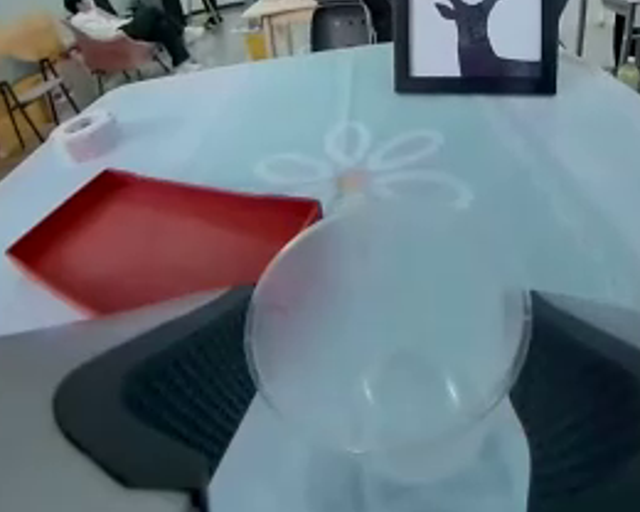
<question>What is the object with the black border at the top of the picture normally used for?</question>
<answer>It is a frame, normally used to display a picture.</answer>
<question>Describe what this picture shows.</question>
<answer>A clear round container is between two dark gripper fingers above a pale blue surface with a flower design, with a red tray, a roll of tape and a framed animal picture nearby and chairs in the background.</answer>
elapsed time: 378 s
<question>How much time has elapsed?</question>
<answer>The elapsed time is 378 seconds.</answer>
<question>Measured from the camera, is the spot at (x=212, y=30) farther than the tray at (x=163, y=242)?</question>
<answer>yes</answer>
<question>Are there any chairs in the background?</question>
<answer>Yes, there are chairs in the background.</answer>
